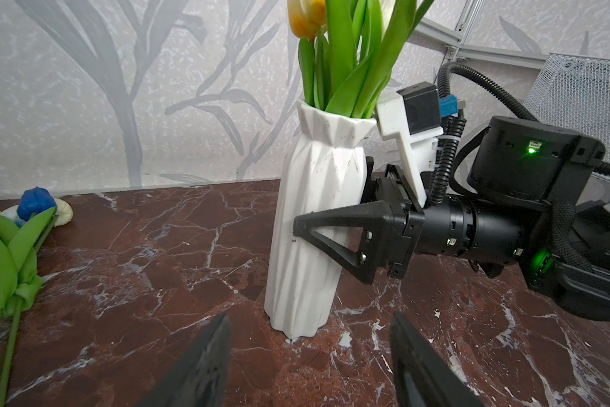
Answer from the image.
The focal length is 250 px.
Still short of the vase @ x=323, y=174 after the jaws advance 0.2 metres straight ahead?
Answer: No
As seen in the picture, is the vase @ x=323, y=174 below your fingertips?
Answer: No
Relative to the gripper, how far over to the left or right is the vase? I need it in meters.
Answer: 0.014 metres right
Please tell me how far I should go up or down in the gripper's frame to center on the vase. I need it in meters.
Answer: 0.005 metres up
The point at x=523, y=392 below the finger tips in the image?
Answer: Yes
